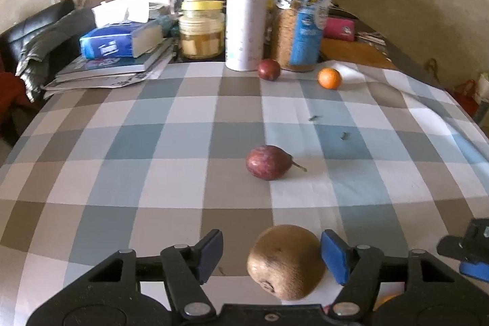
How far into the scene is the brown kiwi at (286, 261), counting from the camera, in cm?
Approximately 14.8 cm.
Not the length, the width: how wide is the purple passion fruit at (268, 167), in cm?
My estimate is 3.6 cm.
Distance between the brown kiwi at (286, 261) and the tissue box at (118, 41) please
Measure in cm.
Roughly 47.0 cm in a straight line.
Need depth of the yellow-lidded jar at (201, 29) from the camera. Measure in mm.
380 mm or so.
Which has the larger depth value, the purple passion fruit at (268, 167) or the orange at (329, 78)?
Probably the orange.
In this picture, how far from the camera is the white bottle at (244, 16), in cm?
The white bottle at (244, 16) sits about 33.0 cm away.
